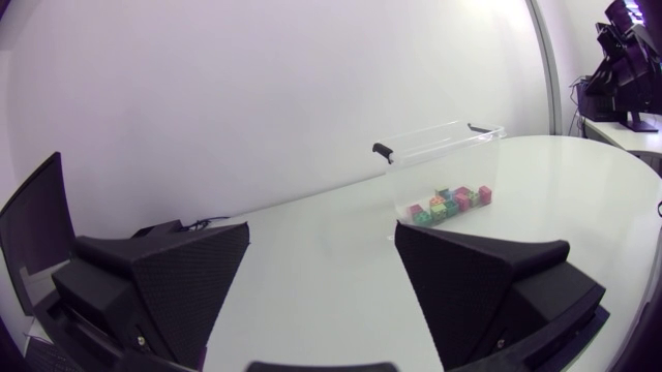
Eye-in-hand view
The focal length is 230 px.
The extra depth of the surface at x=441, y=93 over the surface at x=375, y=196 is 11.1cm.
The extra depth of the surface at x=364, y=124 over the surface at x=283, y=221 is 10.6cm.
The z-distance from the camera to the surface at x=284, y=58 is 70.2cm.
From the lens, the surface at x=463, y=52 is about 75.2cm away.
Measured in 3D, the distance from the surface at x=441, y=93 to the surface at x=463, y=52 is 23.4cm.
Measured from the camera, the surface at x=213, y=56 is 67.0cm away.
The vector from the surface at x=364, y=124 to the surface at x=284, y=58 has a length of 35.1cm.
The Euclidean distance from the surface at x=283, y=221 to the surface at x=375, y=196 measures 28.4cm.
